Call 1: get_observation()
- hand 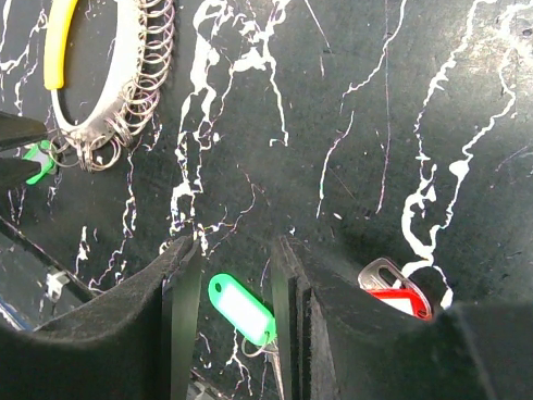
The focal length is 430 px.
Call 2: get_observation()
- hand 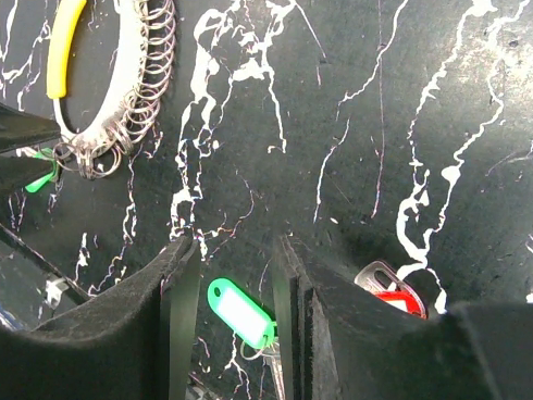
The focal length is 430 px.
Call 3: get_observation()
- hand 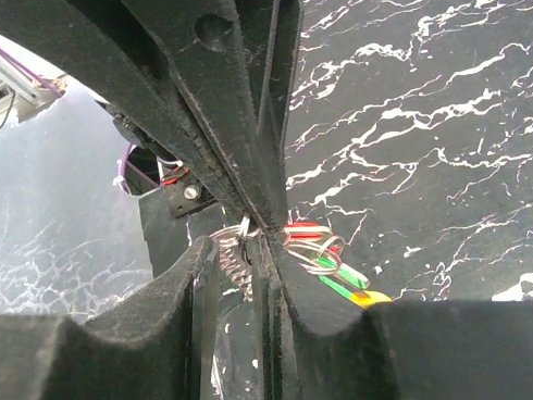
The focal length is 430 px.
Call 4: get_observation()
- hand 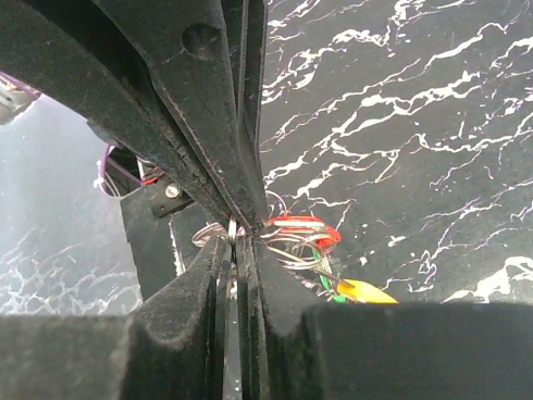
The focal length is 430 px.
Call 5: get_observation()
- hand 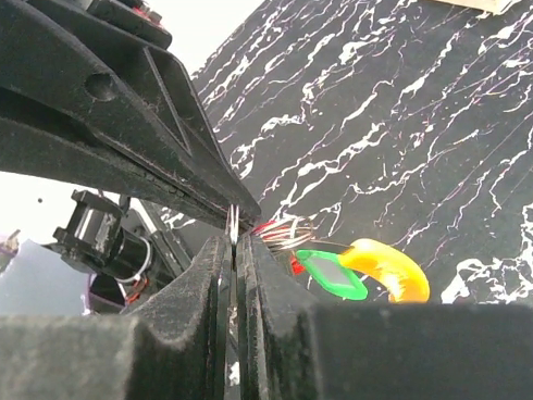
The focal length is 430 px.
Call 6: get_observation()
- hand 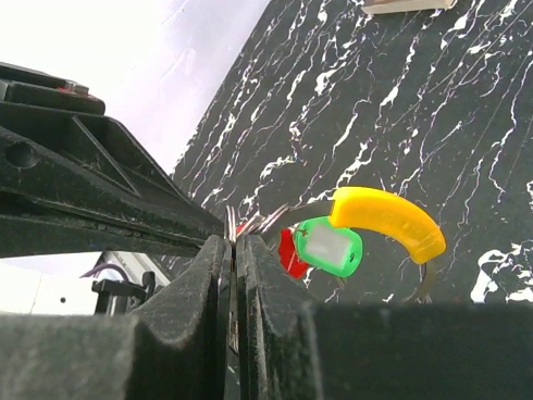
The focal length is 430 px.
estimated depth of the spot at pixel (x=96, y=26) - 68.4 cm.
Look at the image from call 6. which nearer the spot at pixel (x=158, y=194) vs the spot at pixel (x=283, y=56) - The spot at pixel (x=158, y=194).
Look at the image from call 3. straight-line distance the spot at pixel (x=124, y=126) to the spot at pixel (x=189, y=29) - 39.5 cm.
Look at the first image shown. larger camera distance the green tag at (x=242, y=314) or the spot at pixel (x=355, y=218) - The green tag at (x=242, y=314).
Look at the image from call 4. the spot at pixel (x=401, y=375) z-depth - 3.2 cm.
